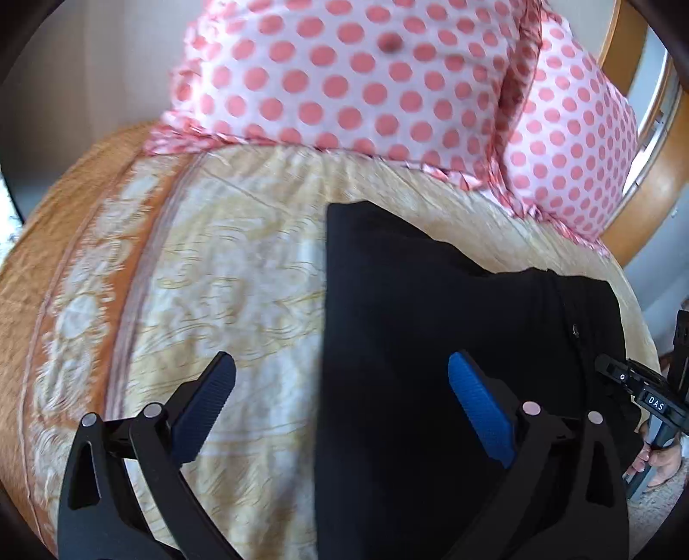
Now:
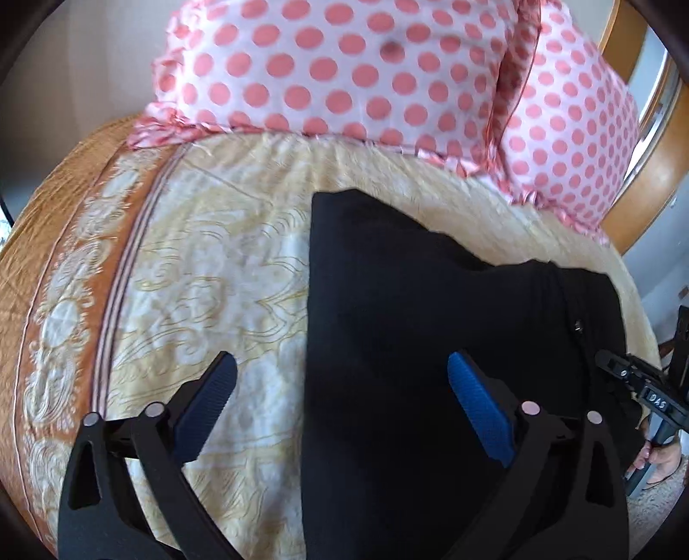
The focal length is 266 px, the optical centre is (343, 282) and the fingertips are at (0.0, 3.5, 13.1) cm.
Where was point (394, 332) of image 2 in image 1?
[402, 330]
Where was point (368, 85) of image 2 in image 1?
[377, 103]
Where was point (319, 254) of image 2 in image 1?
[333, 260]
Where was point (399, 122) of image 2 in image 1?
[406, 138]
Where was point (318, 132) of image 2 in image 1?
[329, 146]
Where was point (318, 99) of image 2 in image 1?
[330, 115]
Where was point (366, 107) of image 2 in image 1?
[375, 124]
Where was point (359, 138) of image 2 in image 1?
[368, 153]
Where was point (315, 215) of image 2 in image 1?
[329, 224]
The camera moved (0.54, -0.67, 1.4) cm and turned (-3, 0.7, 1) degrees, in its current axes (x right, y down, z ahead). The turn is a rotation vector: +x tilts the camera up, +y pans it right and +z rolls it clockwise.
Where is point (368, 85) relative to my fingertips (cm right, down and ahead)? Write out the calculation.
Match in image 1: (377, 103)
Lens distortion: too large to triangulate
Estimated depth ≈ 22.6 cm
Right of the camera ≈ 2.7 cm
Down from the camera ≈ -21.0 cm
From the fingertips = (right, down, depth) - fingertips = (2.7, -21.0, 22.6) - (0.0, 3.5, 13.1) = (2.7, -24.5, 9.5) cm
Would the fingertips close on that exact spot? no
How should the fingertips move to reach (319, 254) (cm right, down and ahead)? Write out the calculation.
Match in image 1: (333, 260)
Lens distortion: too large to triangulate
Estimated depth ≈ 14.7 cm
Right of the camera = (x - centre x) × depth / focal length = (319 - 343) × 14.7 / 266 = -1.3 cm
Down from the camera = (y - centre y) × depth / focal length = (254 - 282) × 14.7 / 266 = -1.5 cm
From the fingertips = (right, down, depth) - fingertips = (-1.3, -1.5, 14.7) - (0.0, 3.5, 13.1) = (-1.3, -5.0, 1.6) cm
Would the fingertips close on that exact spot? no
